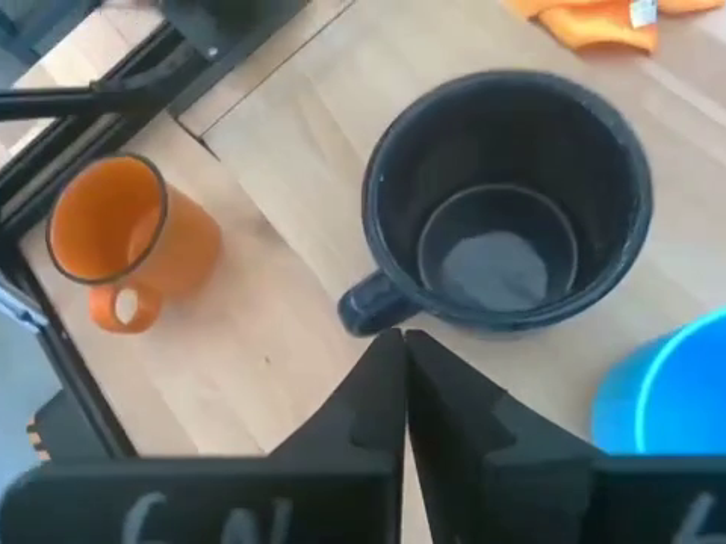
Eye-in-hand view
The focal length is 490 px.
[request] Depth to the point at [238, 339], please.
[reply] 17.4 inches or so.
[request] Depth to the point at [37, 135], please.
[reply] 22.7 inches or so.
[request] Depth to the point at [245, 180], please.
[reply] 12.3 inches or so.
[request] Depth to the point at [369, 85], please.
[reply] 12.2 inches or so.
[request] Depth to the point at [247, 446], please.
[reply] 16.3 inches or so.
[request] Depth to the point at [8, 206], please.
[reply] 21.5 inches or so.
